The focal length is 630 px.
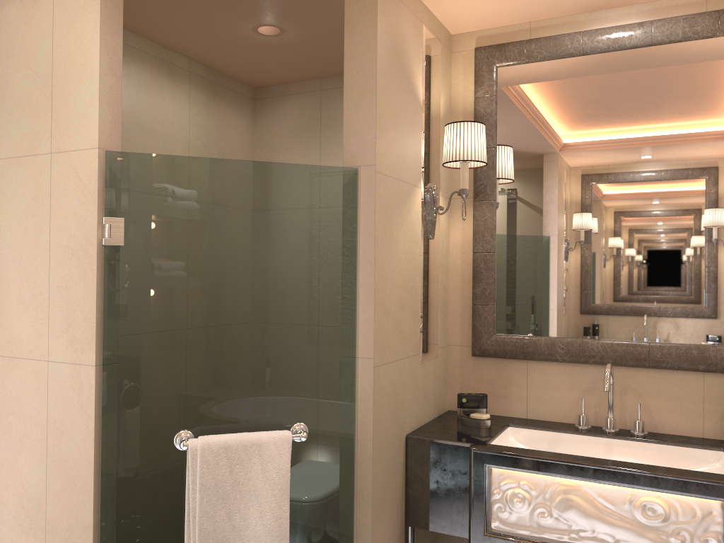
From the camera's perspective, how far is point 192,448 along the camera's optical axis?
182 centimetres

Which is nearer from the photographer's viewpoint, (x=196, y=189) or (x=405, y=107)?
(x=405, y=107)

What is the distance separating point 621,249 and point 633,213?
144 millimetres

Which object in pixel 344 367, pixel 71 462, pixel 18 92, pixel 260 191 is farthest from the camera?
pixel 260 191

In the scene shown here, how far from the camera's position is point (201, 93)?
3.17m

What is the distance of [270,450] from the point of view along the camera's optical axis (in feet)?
6.19

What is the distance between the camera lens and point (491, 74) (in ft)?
8.64

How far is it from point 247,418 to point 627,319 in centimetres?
330

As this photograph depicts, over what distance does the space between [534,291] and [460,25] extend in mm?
1161

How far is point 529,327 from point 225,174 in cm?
353

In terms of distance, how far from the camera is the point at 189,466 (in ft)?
5.99

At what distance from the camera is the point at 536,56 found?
255 cm

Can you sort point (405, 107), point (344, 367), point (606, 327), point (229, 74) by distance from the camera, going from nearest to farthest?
point (405, 107), point (606, 327), point (229, 74), point (344, 367)

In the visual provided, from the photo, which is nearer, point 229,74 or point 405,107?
point 405,107

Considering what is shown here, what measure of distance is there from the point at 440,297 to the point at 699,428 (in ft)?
3.53

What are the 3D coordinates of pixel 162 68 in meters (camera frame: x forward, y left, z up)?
(2.93, 0.93, 0.95)

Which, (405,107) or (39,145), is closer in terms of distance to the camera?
(39,145)

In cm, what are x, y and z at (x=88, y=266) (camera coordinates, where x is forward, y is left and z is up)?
(184, 80, 2)

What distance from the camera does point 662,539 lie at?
190cm

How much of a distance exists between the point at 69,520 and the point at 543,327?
1.82 meters

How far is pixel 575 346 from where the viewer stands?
8.10 feet

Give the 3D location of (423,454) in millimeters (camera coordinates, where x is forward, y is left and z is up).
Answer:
(2258, -220, -661)

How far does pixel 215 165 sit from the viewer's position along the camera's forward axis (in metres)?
5.36
